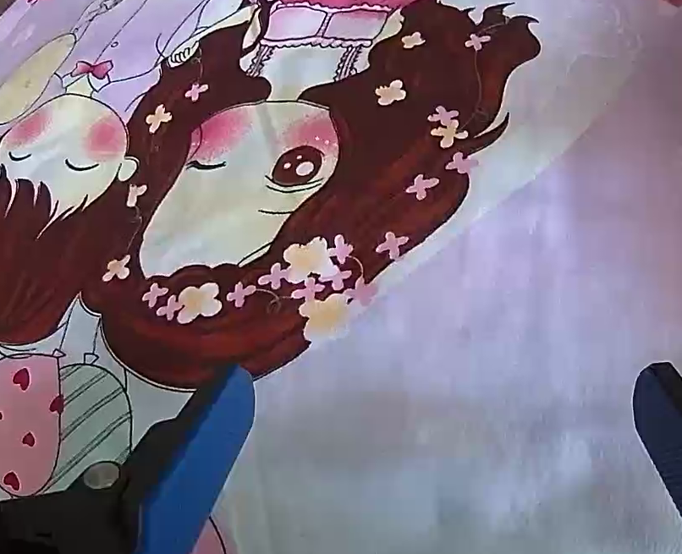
Query: For this image, determine the depth of the spot at pixel [316, 553].
A: 23 cm
B: 14 cm
C: 39 cm
Result: B
Query: Guess how far the spot at pixel [555, 509] is from the lens.
A: 8 cm
B: 20 cm
C: 13 cm
Result: C
Query: What is the depth value of the spot at pixel [349, 339]?
A: 11 cm
B: 16 cm
Result: B
Query: I want to know how far the spot at pixel [5, 148] is from the camera.
A: 68 cm
B: 40 cm
C: 14 cm
D: 24 cm
Result: D
Query: Which is nearer in depth, the spot at pixel [88, 332] or the spot at pixel [222, 19]?
A: the spot at pixel [222, 19]
B: the spot at pixel [88, 332]
Result: B
Query: how far is it the spot at pixel [222, 19] to the spot at pixel [88, 332]
A: 16 cm
B: 24 cm
Result: A
Query: What's the camera depth reading for the spot at pixel [93, 215]?
A: 21 cm
B: 40 cm
Result: A
Query: Based on this photo, what's the distance between the spot at pixel [316, 553] and the spot at pixel [93, 215]?
A: 31 cm
B: 16 cm
C: 113 cm
D: 59 cm
Result: B
